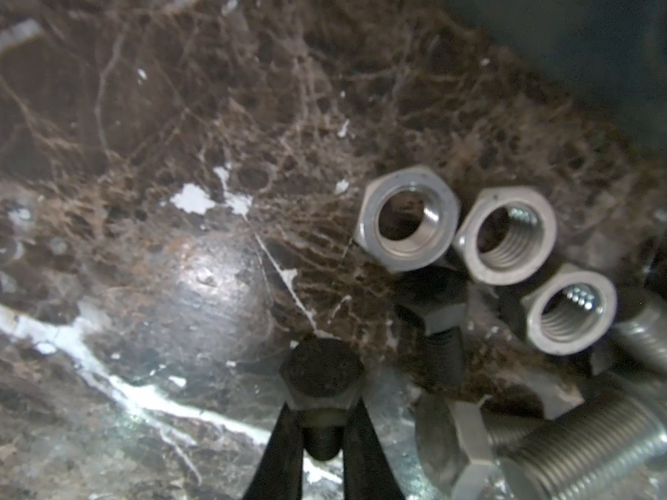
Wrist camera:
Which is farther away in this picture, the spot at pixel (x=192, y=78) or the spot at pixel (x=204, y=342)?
The spot at pixel (x=204, y=342)
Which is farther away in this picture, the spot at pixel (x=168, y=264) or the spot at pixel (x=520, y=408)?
The spot at pixel (x=520, y=408)
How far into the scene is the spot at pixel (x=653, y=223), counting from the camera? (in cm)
Around 8.4 cm
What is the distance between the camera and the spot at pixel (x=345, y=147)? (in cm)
Around 7.4 cm
